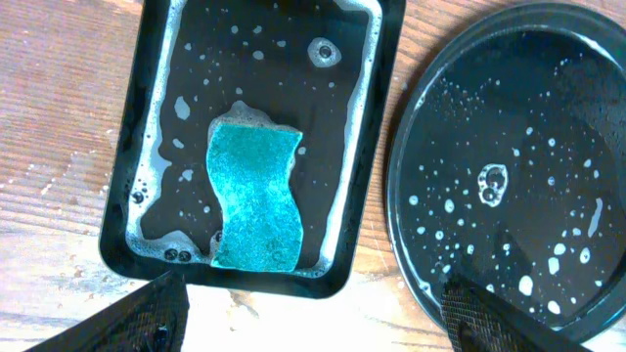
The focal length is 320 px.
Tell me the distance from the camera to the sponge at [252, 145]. 9.7 in.
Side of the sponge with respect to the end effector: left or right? Left.
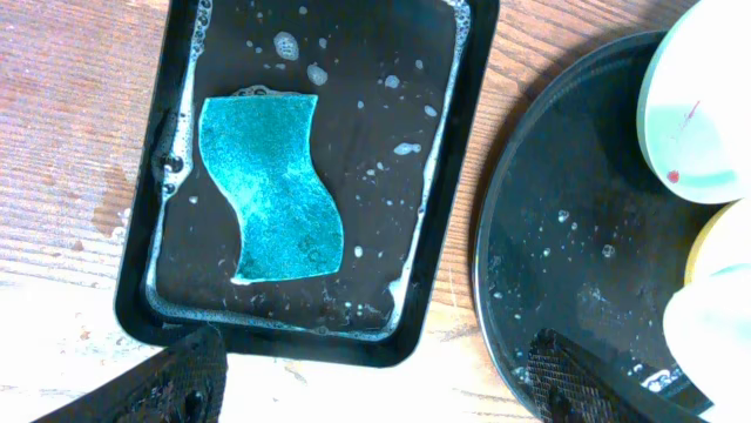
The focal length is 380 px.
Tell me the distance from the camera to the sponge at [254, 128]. 9.7 in.
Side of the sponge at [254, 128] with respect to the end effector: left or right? Left.
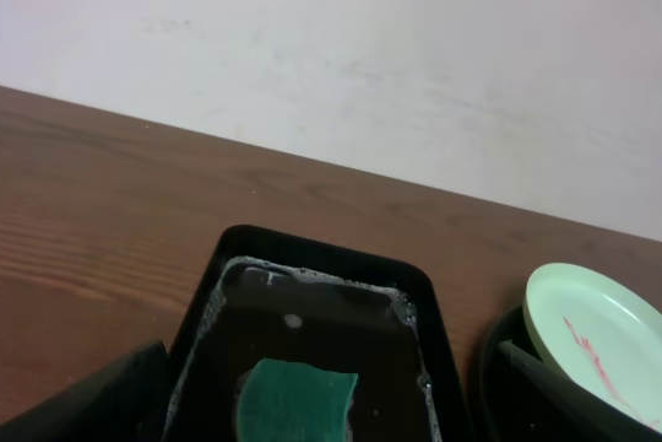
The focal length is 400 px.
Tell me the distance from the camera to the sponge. 10.1 in.
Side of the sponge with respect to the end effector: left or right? Left.
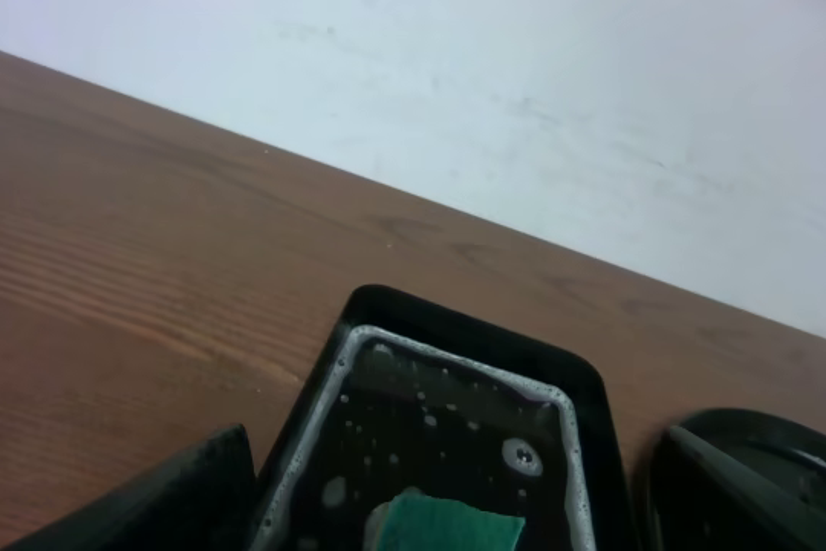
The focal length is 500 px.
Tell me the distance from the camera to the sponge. 8.9 in.
